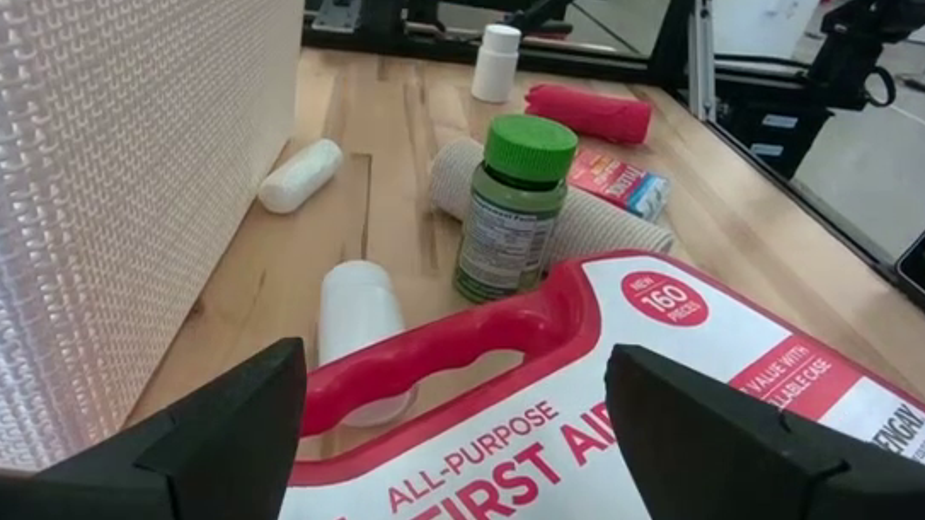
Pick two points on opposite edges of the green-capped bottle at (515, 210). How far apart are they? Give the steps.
True span ≈ 5.0 cm
Endpoints: (472, 201), (554, 219)
Span in the image = √((554 − 472)² + (219 − 201)²) = 84 px
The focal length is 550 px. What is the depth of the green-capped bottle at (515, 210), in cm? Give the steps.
Distance from the camera = focal length × true span / span in the image = 550 × 5.0 / 84 = 32.7 cm
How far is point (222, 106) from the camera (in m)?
0.307
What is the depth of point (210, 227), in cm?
33.1
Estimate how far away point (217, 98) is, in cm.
29.4
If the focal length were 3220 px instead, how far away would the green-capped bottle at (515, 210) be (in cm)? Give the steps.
Distance from the camera = focal length × true span / span in the image = 3220 × 5.0 / 84 = 191.7 cm
